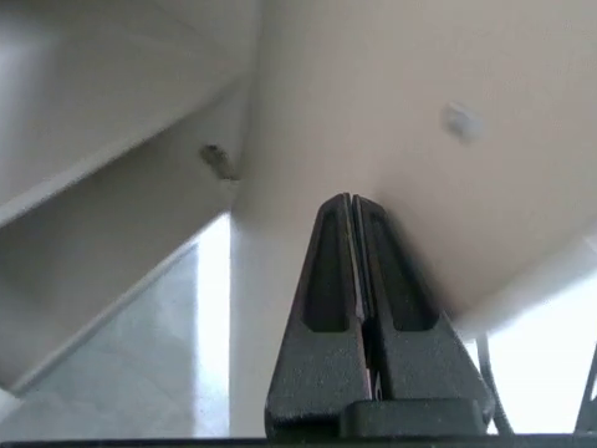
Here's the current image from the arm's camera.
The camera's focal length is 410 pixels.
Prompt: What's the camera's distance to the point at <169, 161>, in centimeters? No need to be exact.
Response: 69 centimeters

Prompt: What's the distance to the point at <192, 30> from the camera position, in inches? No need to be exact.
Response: 20 inches

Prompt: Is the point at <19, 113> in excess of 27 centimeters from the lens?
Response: yes

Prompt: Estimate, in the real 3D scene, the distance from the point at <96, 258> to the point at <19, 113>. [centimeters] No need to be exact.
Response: 26 centimeters

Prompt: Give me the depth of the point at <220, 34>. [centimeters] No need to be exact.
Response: 48 centimeters

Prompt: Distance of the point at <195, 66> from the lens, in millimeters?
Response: 470 millimeters

